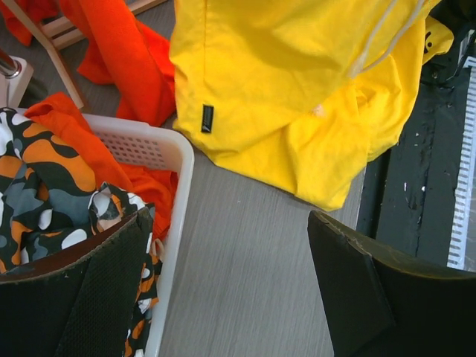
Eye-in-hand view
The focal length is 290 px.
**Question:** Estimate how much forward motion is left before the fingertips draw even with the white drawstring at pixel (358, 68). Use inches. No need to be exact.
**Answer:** Approximately 10 inches.

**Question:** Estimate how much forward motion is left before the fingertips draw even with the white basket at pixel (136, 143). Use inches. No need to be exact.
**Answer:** Approximately 7 inches.

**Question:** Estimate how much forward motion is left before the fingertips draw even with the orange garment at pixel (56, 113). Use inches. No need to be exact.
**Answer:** Approximately 6 inches.

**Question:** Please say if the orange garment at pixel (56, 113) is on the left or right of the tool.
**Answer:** Confirmed: left.

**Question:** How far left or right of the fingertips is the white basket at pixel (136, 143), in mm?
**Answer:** My estimate is 123 millimeters to the left.

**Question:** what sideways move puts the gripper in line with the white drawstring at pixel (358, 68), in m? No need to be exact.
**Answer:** Best guess: 0.15 meters to the right.

